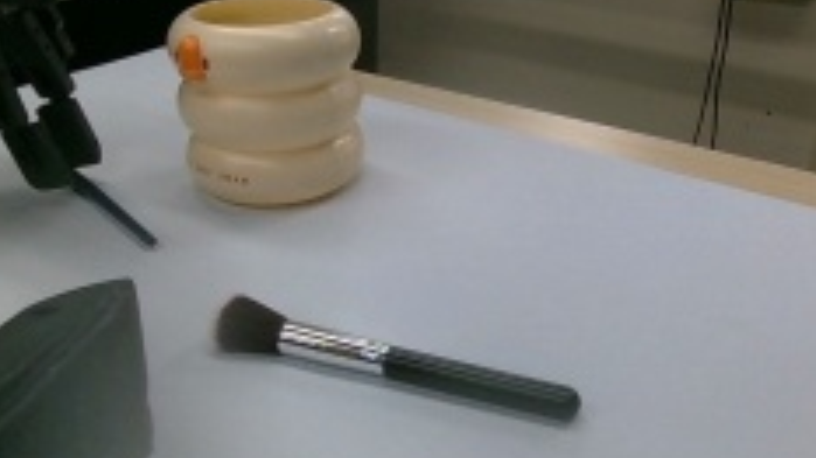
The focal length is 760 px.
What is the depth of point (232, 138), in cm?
39.6
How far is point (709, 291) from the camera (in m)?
0.346
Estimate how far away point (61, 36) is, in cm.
42.0
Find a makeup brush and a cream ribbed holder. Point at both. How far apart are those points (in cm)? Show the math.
Makeup brush: pixel (257, 333), depth ≈ 30.2 cm
Cream ribbed holder: pixel (260, 47), depth ≈ 37.2 cm
Difference in the image plane ≈ 13.4 cm
Depth difference = 37.2 - 30.2 = 7.0 cm
Straight-line distance = √(difference in the image plane² + depth difference²) = √(13.4² + 7.0²) = 15.1 cm
